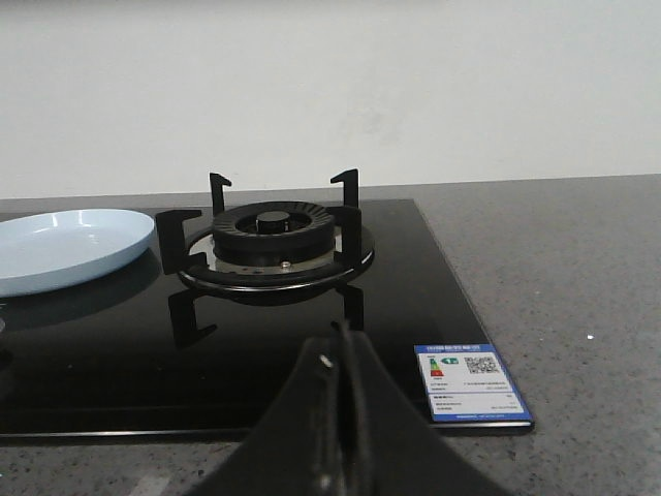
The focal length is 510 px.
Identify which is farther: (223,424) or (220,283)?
(220,283)

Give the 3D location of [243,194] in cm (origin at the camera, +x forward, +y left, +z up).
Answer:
(71.8, 11.9, 5.8)

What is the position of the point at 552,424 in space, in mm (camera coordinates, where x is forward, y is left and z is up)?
(244, -107, -89)

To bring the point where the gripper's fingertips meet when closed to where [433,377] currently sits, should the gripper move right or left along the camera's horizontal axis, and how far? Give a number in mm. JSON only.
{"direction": "right", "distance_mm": 53}

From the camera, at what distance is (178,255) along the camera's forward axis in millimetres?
397

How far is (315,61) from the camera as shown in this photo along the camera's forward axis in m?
0.680

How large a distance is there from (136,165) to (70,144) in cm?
9.3

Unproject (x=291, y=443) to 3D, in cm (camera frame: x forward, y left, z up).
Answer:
(7.3, 0.5, -3.0)

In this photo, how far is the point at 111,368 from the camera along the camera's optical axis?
293mm

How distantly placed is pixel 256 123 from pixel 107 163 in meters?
0.222

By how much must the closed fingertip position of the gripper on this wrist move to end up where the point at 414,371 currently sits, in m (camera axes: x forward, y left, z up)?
(0.160, -0.044, -0.041)

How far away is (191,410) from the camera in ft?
0.840

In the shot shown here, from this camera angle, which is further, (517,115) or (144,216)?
(517,115)

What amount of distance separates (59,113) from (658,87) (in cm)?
81.7

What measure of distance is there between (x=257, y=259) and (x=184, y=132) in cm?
37.7

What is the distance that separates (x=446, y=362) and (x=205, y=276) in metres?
0.198

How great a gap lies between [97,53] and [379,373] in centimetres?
71.4

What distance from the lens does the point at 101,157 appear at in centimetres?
72.7

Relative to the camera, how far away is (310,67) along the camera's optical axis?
68.2 centimetres

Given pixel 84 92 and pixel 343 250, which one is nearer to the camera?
pixel 343 250

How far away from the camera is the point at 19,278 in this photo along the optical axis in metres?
0.362

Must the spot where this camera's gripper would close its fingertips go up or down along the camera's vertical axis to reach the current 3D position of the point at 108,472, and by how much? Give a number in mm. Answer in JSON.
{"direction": "down", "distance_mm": 72}

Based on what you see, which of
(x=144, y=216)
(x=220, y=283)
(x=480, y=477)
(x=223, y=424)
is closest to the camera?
(x=480, y=477)

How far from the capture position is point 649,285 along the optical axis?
38.6 cm

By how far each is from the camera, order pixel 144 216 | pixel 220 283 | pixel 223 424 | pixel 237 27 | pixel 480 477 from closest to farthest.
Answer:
pixel 480 477
pixel 223 424
pixel 220 283
pixel 144 216
pixel 237 27

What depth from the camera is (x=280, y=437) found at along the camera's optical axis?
7.5 cm

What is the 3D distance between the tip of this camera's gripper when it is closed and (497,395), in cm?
16.7
